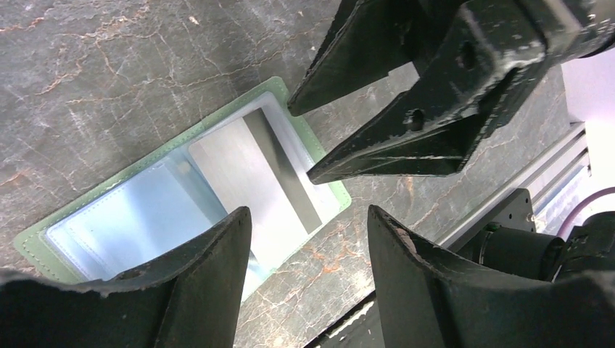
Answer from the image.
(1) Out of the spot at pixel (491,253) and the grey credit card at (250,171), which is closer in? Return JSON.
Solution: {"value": "grey credit card at (250,171)"}
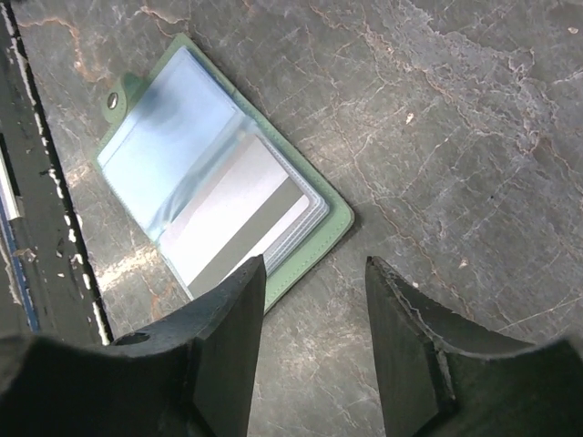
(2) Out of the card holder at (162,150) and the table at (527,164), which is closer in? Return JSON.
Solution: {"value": "table"}
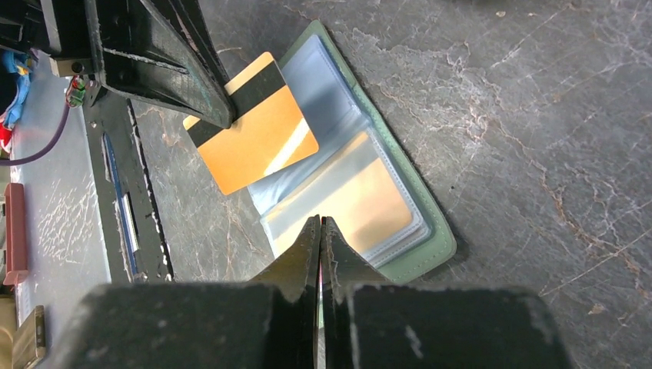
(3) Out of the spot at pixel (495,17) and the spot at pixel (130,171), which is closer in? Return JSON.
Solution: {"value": "spot at pixel (495,17)"}
